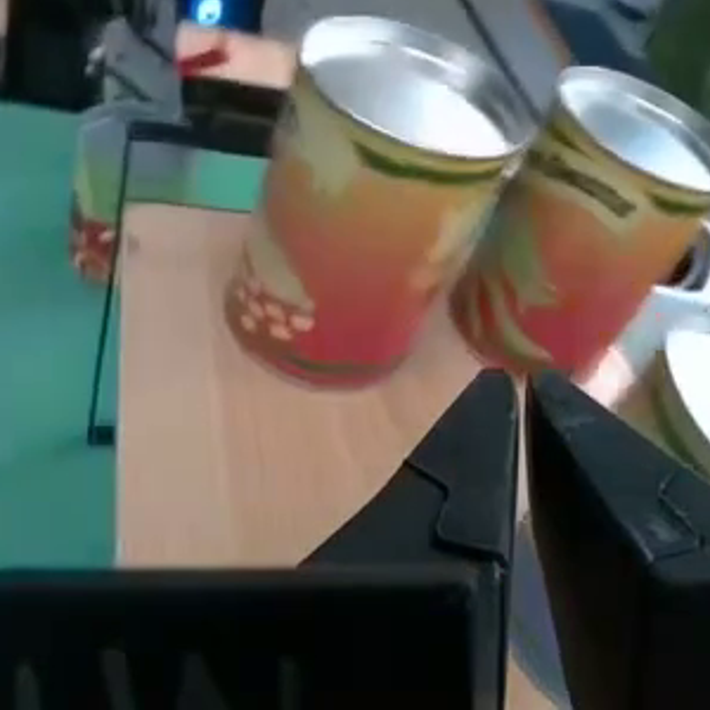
What's the distance between the bare silver lid at (405, 81) and the can at (405, 128)? Tell me briefly.
I'd say 2.3 cm.

Does a 3 cm opening suffice to grasp the can at (405, 128) across its width? Write 1 for yes and 0 for no.
0

Quick one: depth of the bare silver lid at (405, 81)? Tell me briefly.
It's about 21.4 cm away.

How far does the can at (405, 128) lie from the point of view of this shot? Tell me briefly.
19.8 cm or so.

Give an estimate of the overall length of the can at (405, 128). Tell me briefly.
It comes to about 11.4 cm.

